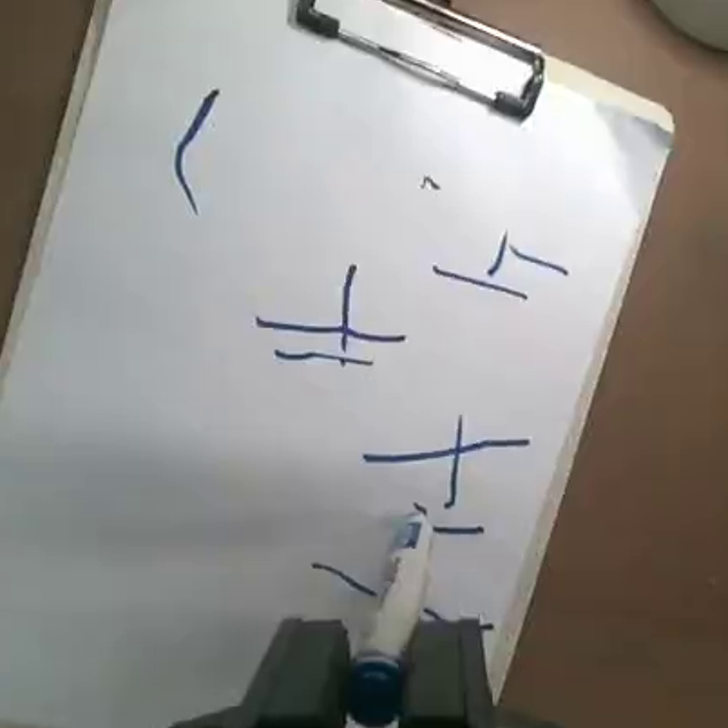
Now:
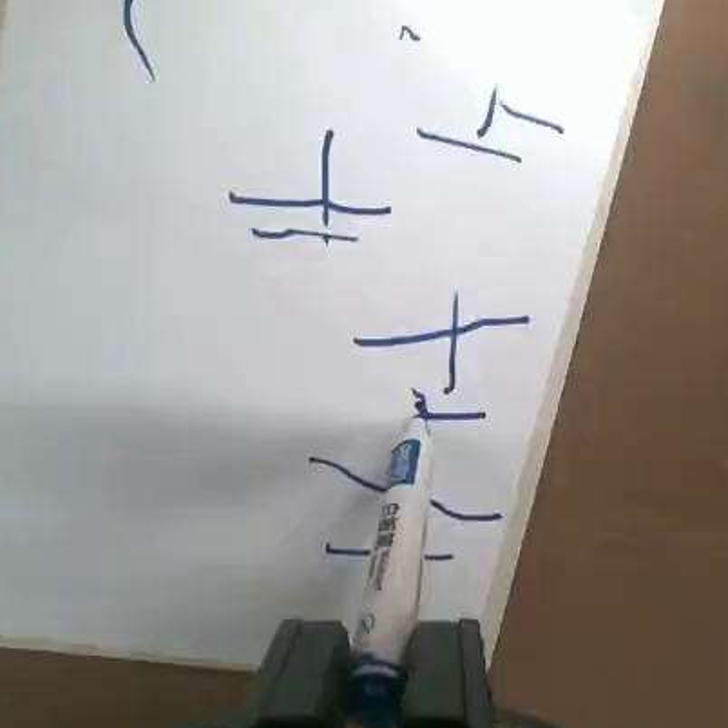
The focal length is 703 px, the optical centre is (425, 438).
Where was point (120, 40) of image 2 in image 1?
[170, 182]
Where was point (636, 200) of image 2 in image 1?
[634, 335]
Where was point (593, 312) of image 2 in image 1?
[589, 437]
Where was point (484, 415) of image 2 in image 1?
[481, 529]
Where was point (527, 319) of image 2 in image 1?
[527, 442]
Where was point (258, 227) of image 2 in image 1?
[281, 349]
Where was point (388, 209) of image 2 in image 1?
[402, 337]
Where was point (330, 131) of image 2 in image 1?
[353, 266]
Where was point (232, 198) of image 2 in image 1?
[259, 322]
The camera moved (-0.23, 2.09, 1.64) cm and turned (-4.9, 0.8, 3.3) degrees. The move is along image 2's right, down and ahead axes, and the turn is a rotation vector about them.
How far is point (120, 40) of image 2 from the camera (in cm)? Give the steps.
Match in image 1: (170, 182)
Lens distortion: small
Corrected for the turn = (170, 182) rotated by (4.9, -0.8, -3.3) degrees = (133, 126)
Disparity in y = 126 - 40 = 86 px
Pixels from centre = 126 - 438 = -312 px
Depth = (focal length · move down - pixels from centre · move ahead) / disparity = (703 · 2.09 - (-312) · 1.64) / 86 = (1469.27 - (-511.68)) / 86 = 1980.95 / 86 = 23.0 cm
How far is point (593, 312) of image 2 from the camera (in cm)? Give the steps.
Match in image 1: (589, 437)
Lens distortion: small
Corrected for the turn = (589, 437) rotated by (4.9, -0.8, -3.3) degrees = (577, 368)
Disparity in y = 368 - 312 = 56 px
Pixels from centre = 368 - 438 = -70 px
Depth = (focal length · move down - pixels from centre · move ahead) / disparity = (703 · 2.09 - (-70) · 1.64) / 56 = (1469.27 - (-114.8)) / 56 = 1584.07 / 56 = 28.3 cm
